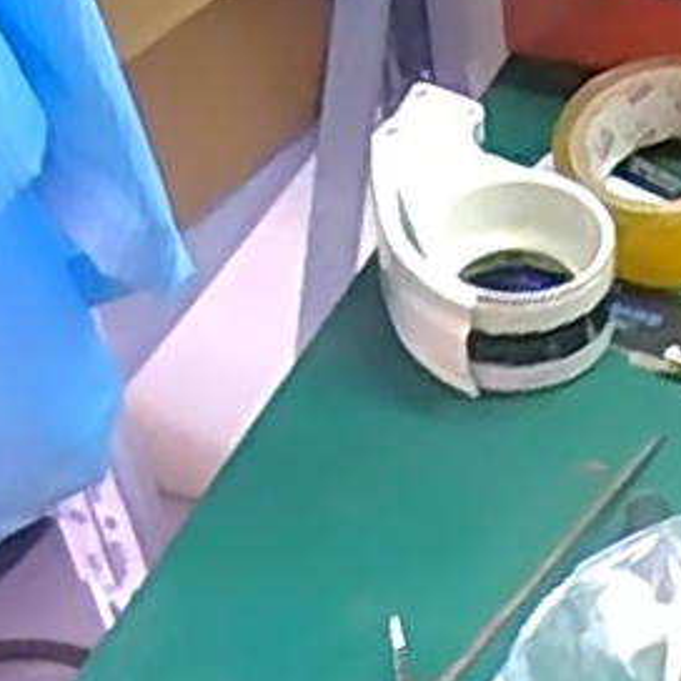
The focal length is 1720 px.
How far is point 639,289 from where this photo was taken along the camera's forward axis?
2.535ft

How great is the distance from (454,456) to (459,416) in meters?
0.025

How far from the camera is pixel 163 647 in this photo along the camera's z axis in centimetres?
66.7

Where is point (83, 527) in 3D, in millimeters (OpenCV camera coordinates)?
(-136, 99, 930)

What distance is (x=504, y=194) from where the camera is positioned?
752mm

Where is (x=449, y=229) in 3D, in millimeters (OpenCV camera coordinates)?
(48, -49, 749)

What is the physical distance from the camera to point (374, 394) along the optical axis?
0.751 meters

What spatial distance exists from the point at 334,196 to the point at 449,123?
1.077ft

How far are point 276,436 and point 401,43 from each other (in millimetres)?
423

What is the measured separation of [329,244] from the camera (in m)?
1.122

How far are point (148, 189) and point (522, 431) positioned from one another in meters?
0.222

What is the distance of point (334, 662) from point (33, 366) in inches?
6.36

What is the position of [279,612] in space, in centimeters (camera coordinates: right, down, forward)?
(-2.4, 10.6, 67.6)

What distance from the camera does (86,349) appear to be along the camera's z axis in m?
0.670

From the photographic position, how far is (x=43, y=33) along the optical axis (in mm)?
546

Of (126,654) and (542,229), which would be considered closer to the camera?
(126,654)

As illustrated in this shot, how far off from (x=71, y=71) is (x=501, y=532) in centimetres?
25.9

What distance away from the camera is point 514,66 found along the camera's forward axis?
0.928m

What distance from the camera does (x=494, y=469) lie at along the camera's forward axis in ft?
2.336
